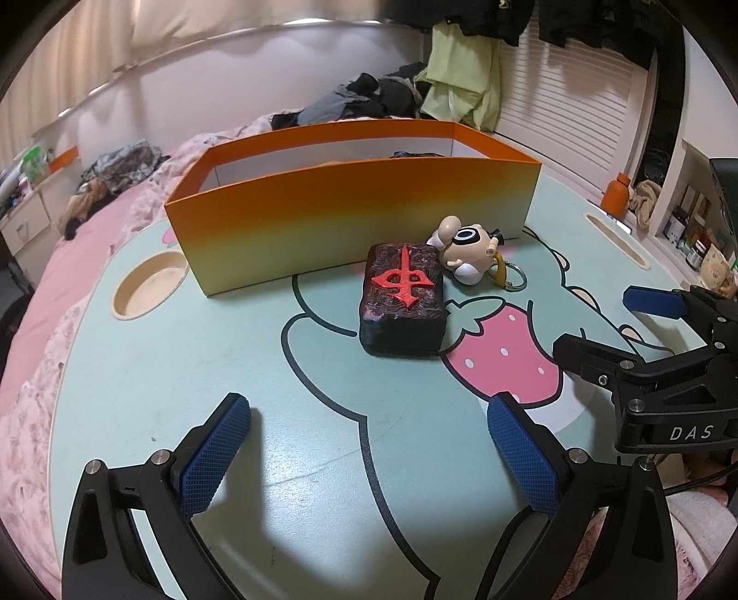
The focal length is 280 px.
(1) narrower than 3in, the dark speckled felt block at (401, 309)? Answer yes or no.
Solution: Yes
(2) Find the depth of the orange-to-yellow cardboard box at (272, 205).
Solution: Roughly 12.9cm from the viewpoint.
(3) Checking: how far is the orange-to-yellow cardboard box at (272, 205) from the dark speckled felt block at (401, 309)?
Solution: About 8.2cm.
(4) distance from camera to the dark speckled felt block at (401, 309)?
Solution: The camera is 11.6cm from the dark speckled felt block at (401, 309).
